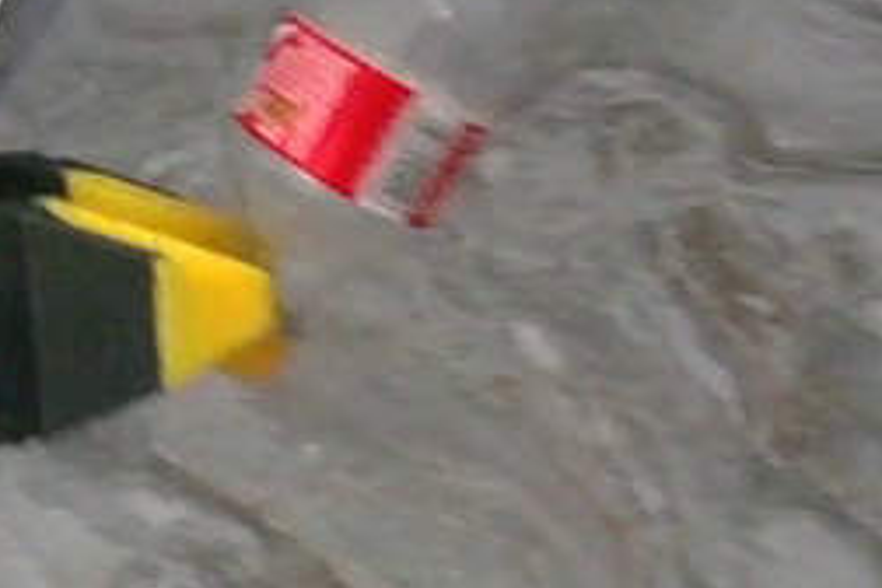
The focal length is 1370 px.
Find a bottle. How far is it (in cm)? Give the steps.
Pixel: (397, 61)
Edge pixels: (291, 5), (492, 126)
Size in pixels = sqrt((492 - 291)^2 + (126 - 5)^2) = 235 px
Actual size ≈ 6.0 cm
Depth = focal length * actual size / size in pixels = 1370 * 6.0 / 235 = 35.0 cm
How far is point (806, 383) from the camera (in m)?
0.549
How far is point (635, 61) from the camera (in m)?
0.671
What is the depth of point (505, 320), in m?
0.623
